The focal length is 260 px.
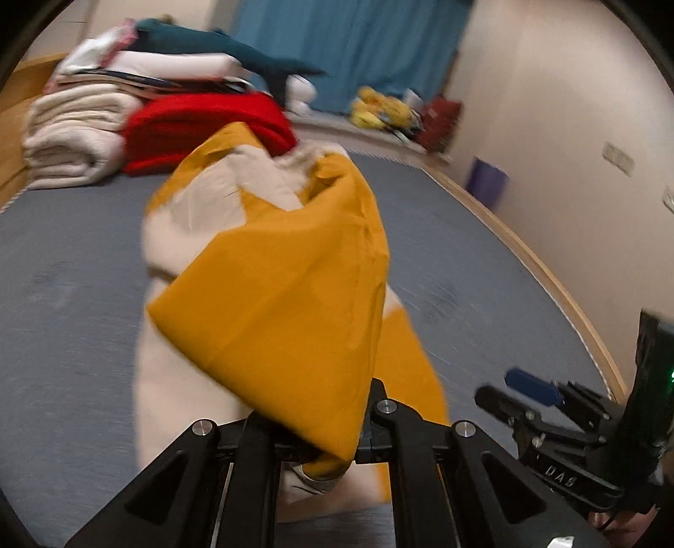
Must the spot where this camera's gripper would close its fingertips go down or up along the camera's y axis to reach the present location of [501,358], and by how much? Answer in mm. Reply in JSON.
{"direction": "down", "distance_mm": 97}

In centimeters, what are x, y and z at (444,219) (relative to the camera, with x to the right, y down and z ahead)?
(36.9, -22.9, 81.5)

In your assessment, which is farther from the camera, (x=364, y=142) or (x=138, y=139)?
(x=364, y=142)

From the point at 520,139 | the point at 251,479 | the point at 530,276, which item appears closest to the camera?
the point at 251,479

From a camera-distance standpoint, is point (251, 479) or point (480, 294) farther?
point (480, 294)

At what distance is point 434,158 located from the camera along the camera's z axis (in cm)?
129.6

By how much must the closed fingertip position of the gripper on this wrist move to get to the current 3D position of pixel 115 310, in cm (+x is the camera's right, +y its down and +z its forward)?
(-31.2, -0.1, 13.5)

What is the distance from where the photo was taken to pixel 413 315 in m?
0.425

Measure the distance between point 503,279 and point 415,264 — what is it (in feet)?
0.983

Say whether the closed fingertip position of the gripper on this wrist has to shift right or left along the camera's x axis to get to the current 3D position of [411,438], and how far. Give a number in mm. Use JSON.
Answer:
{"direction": "right", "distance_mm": 22}

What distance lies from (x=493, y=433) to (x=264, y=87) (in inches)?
45.45

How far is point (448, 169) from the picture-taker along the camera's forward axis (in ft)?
4.475

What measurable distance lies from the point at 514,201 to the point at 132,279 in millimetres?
1607

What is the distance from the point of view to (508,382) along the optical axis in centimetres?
17.2

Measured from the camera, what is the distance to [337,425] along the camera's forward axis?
0.226ft

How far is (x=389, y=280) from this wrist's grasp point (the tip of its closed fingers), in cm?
36.8

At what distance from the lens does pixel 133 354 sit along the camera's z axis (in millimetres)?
234

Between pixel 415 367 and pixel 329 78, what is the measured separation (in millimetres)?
1910

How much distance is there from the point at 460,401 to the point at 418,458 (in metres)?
0.322

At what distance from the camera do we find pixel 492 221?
0.886 m

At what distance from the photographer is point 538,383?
0.490 feet

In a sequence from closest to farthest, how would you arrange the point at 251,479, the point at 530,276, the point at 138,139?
the point at 251,479
the point at 138,139
the point at 530,276

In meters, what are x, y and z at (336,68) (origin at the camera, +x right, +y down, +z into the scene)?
(-0.004, -1.526, 1.339)

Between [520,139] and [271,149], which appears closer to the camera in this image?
[271,149]

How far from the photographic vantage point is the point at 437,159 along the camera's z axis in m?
1.304

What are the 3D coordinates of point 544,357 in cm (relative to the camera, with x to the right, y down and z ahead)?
(45.0, 15.4, 41.4)

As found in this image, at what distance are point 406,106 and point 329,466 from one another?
1545 mm
